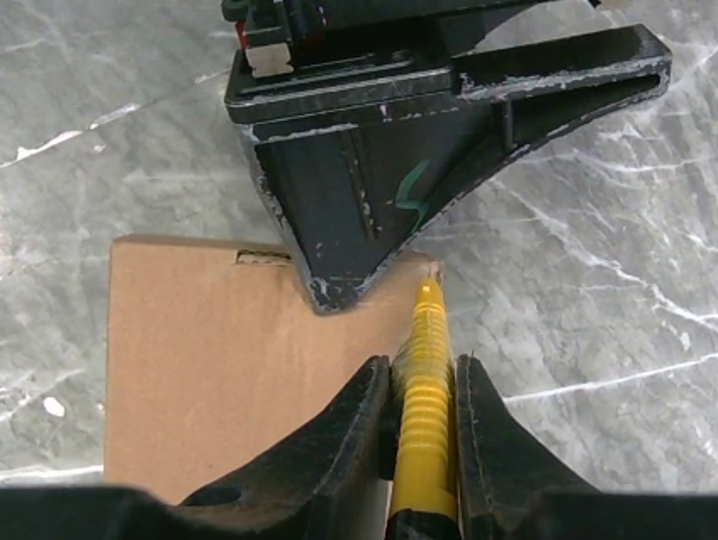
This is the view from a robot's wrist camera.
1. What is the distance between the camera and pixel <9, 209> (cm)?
25.5 cm
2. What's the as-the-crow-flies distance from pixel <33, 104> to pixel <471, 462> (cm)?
22.8 cm
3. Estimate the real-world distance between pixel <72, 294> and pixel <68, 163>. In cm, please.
4.8 cm
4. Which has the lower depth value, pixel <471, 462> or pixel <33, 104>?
pixel <471, 462>
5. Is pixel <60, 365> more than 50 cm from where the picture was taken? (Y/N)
N
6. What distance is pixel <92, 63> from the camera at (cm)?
25.7 cm
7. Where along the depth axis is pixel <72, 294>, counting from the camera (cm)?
26.0 cm
